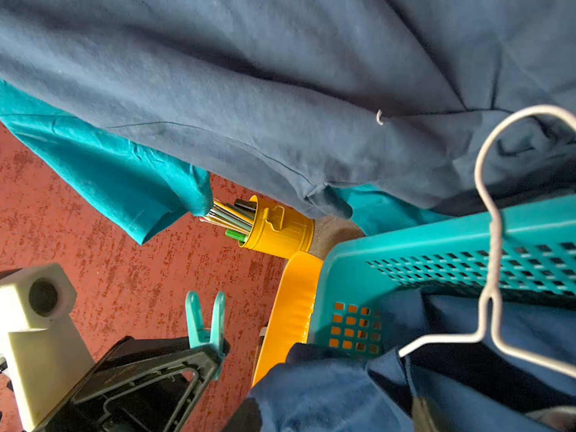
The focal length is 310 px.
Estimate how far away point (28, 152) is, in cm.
52.8
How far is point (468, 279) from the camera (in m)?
0.22
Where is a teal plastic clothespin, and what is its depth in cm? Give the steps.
Position in the image: (202, 337)
Opposite edges: (189, 335), (224, 335)
Apparent size = 224 - 189 = 35 px
Physical size: about 2.2 cm
Distance = focal length * physical size / apparent size = 310 * 2.2 / 35 = 19.5 cm
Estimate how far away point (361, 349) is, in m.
0.30
